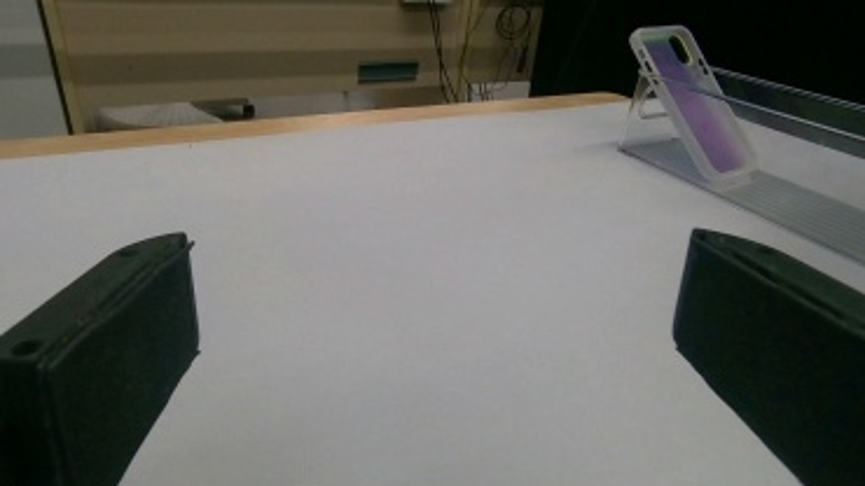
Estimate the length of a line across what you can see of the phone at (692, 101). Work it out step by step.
Physical size ≈ 15.3 cm
Edges: (652, 29), (736, 180)
Size in the image = √((736 - 652)² + (180 - 29)²) = 173 px
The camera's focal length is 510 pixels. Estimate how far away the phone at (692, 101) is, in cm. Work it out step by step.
Distance = focal length × physical size / size in the image = 510 × 15.3 / 173 = 45.1 cm
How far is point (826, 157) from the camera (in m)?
0.40
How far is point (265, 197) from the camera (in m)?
0.33
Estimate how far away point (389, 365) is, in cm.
21.4
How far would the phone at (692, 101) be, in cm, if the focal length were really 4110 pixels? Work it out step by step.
Distance = focal length × physical size / size in the image = 4110 × 15.3 / 173 = 363.5 cm
